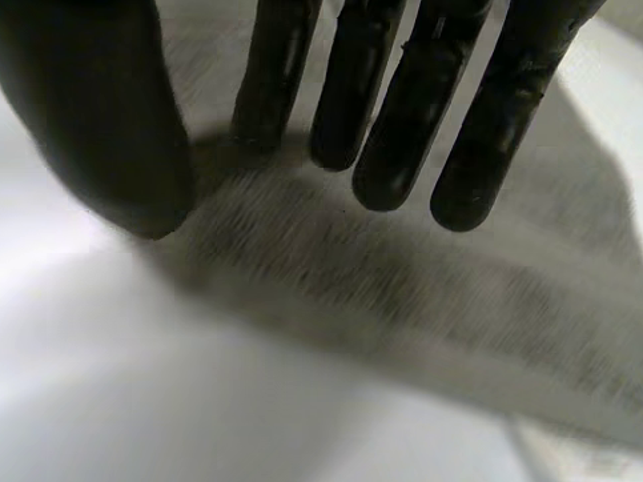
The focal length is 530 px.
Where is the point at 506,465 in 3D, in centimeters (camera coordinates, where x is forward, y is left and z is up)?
(15.2, -5.2, -6.4)

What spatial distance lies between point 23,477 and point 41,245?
6.0 centimetres

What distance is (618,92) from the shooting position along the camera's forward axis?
0.467 metres

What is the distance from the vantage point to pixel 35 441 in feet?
0.376

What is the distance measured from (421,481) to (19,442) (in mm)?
99

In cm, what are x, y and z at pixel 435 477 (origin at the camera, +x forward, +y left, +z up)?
(14.3, -3.0, -6.3)

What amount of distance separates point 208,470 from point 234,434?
0.011 m

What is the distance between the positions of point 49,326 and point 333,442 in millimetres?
78

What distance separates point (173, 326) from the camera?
0.467 ft

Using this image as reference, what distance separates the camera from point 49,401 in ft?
0.394

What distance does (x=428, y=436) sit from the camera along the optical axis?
0.149 m

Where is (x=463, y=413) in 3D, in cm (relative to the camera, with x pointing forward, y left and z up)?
(15.8, -4.2, -5.1)

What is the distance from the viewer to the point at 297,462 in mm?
132

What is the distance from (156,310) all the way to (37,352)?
31 millimetres

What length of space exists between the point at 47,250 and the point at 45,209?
15mm

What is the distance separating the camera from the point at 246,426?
133mm

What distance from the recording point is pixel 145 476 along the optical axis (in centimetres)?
11.9

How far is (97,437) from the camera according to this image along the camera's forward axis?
120 mm
